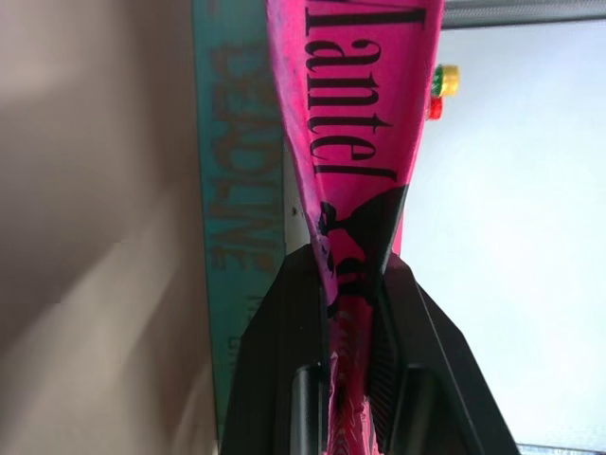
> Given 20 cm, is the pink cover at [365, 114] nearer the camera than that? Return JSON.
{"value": true}
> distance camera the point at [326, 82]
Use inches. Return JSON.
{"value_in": 3}
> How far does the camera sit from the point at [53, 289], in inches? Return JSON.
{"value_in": 3}
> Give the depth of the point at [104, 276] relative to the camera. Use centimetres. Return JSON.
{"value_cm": 9}
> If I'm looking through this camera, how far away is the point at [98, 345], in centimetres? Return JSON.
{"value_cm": 9}
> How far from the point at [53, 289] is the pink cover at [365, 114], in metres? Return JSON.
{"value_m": 0.07}
